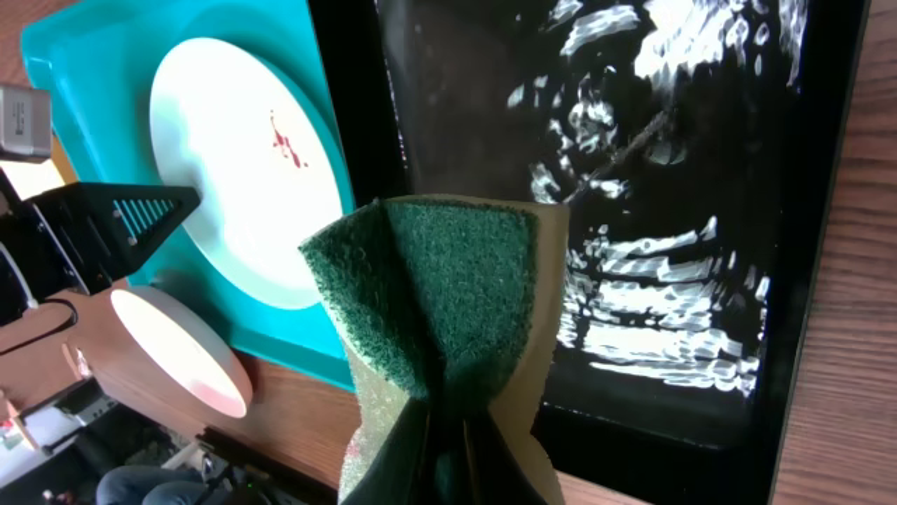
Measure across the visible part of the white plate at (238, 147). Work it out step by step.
Real size: about 19.9 cm
Edges: (189, 41), (306, 307)
Apparent size = sqrt((306 - 189)^2 + (307 - 41)^2) = 291 px
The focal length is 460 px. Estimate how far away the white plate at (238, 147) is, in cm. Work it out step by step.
Distance from the camera = focal length * real size / apparent size = 460 * 19.9 / 291 = 31.5 cm
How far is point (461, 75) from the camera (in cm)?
21.5
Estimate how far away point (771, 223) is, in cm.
17.3
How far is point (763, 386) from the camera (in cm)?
19.9
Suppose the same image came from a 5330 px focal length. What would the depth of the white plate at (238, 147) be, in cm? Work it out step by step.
Distance from the camera = focal length * real size / apparent size = 5330 * 19.9 / 291 = 364.5 cm
